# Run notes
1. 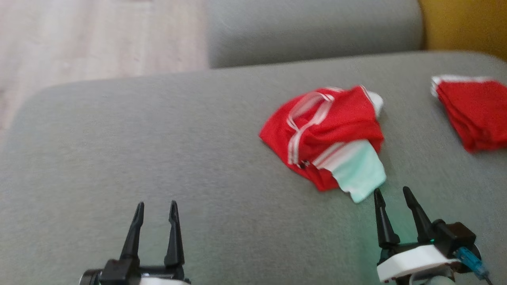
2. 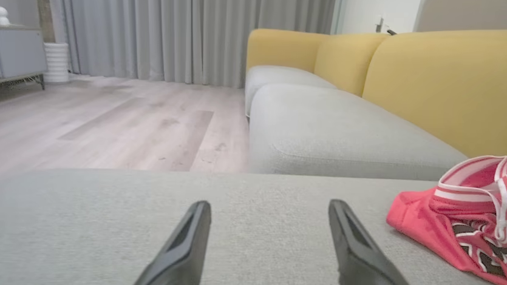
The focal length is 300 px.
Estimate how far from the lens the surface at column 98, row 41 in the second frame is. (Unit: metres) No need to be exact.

3.5

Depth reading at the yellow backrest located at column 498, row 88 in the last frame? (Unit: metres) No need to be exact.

0.8

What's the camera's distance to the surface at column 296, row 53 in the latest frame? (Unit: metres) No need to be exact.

2.8

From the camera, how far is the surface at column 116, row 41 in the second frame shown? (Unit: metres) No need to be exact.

3.5

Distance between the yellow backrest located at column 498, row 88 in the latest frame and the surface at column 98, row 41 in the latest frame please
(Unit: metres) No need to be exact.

3.7

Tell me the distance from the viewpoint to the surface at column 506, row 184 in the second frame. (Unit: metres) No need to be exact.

0.2

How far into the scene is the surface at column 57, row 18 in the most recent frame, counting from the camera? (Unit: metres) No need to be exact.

3.3

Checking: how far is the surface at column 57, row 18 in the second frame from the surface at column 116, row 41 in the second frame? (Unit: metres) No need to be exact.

0.6

